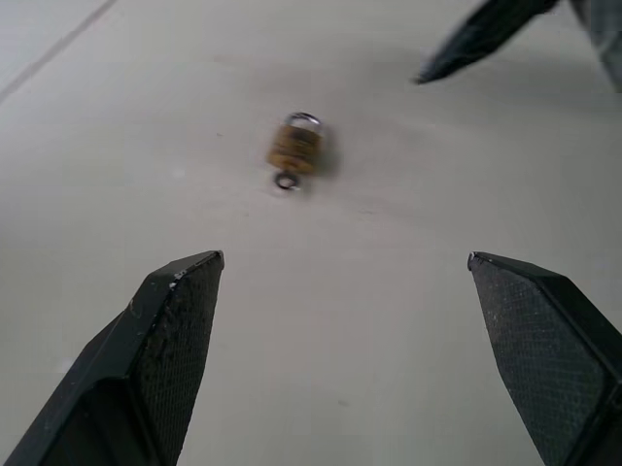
distance from point <293, 160> to the padlock at <293, 146> ... 0.8 centimeters
the padlock at <293, 146> vs point <529, 315> nearer camera ... point <529, 315>
point <566, 442> depth (from camera) ... 6.3 centimeters
estimated depth of point <173, 291> ... 7.0 centimeters
